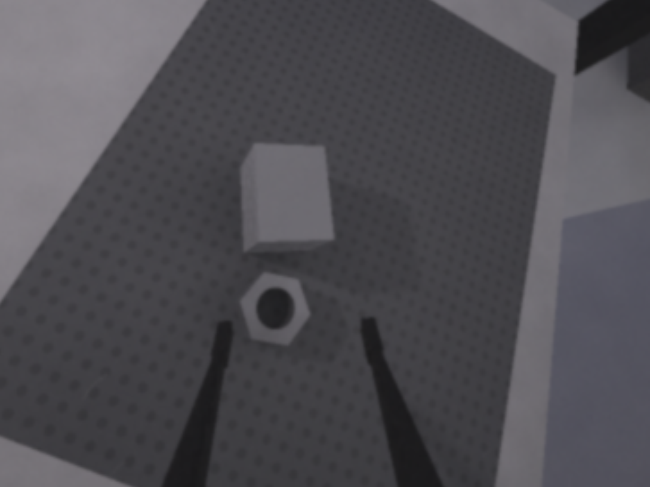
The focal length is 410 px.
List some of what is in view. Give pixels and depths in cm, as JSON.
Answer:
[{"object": "block", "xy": [285, 199], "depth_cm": 20.0}, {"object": "nut", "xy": [290, 312], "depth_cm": 22.2}]

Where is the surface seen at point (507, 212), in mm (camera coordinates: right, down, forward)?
(126, -26, 302)

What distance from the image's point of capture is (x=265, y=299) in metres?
0.23

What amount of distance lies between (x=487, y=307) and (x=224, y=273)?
16.9 cm

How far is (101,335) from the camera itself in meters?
0.20

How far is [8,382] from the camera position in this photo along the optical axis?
7.13 inches

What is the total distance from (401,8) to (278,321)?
0.822 feet

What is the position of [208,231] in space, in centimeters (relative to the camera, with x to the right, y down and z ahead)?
(-6.5, -0.8, 22.2)

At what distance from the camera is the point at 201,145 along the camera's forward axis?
0.23m

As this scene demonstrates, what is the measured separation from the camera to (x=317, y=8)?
10.68 inches

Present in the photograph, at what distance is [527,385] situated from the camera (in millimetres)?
283

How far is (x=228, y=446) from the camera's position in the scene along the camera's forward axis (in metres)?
0.21

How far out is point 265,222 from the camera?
0.20m
